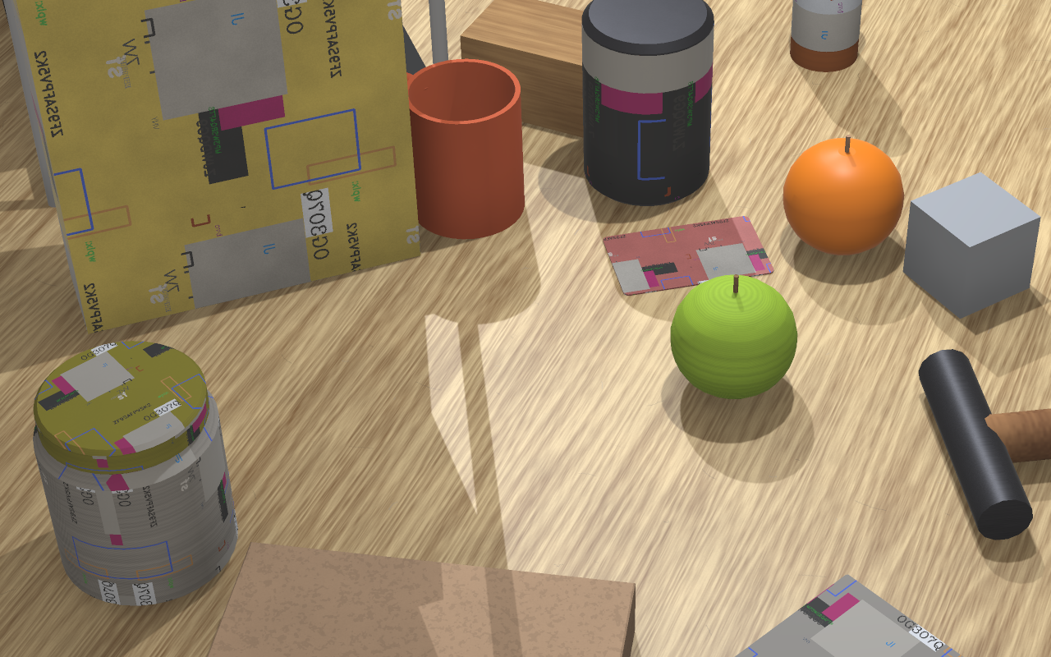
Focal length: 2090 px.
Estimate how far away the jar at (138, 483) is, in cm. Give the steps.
True size ~ 12.3 cm
Opposite edges: (104, 344), (168, 600)
Size in the image = sqrt((168 - 104)**2 + (600 - 344)**2) = 264 px
Distance = focal length * true size / size in the image = 2090 * 12.3 / 264 = 97.4 cm
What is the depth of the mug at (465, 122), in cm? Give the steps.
True size ~ 10.2 cm
Opposite edges: (461, 59), (475, 238)
Size in the image = sqrt((475 - 461)**2 + (238 - 59)**2) = 180 px
Distance = focal length * true size / size in the image = 2090 * 10.2 / 180 = 118.4 cm
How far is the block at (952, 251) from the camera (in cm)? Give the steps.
True size ~ 8.0 cm
Opposite edges: (905, 273), (1037, 214)
Size in the image = sqrt((1037 - 905)**2 + (273 - 214)**2) = 145 px
Distance = focal length * true size / size in the image = 2090 * 8.0 / 145 = 115.3 cm
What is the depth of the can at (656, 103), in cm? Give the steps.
True size ~ 7.2 cm
Opposite edges: (583, 103), (711, 103)
Size in the image = 711 - 583 = 128 px
Distance = focal length * true size / size in the image = 2090 * 7.2 / 128 = 117.6 cm
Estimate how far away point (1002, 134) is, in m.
1.255
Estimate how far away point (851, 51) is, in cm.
131.0
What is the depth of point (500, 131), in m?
1.153
